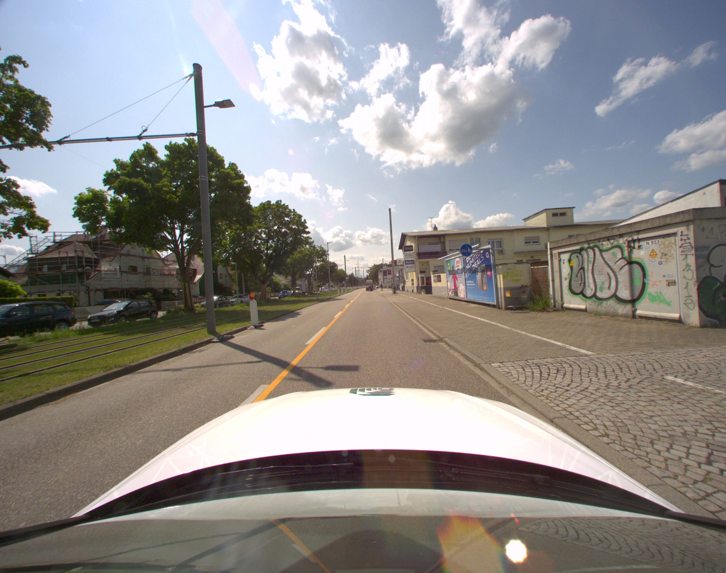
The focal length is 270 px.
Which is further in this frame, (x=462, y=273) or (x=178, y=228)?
(x=178, y=228)

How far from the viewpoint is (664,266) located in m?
6.85

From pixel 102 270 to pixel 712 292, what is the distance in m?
42.4

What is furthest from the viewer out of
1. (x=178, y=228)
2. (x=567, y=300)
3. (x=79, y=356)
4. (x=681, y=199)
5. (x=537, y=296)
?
(x=178, y=228)

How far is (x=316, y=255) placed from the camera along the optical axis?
225 feet

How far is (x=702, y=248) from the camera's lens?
623cm

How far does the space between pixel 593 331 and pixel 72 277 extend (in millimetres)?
42296

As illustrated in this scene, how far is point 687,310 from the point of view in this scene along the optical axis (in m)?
6.38

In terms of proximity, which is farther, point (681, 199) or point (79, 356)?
point (681, 199)

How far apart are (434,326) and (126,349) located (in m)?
9.57

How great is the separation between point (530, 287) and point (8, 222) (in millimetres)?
22362

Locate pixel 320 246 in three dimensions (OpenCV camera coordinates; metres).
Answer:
(-13.05, -10.30, 74.59)

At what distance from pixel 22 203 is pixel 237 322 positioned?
10.2 metres

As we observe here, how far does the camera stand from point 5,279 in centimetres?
2163

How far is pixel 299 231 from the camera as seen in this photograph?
37.8 meters

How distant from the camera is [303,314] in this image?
1624cm

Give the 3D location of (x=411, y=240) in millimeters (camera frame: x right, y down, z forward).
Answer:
(5765, -5865, 36016)

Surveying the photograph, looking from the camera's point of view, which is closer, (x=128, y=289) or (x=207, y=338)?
(x=207, y=338)

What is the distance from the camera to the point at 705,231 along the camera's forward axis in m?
6.24

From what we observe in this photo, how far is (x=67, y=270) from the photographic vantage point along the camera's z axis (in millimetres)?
26888

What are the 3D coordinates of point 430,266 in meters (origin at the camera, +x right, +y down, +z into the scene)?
(7.83, -2.29, 34.15)

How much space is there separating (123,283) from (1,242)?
951 inches

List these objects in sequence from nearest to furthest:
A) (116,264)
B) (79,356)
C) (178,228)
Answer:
(79,356), (178,228), (116,264)
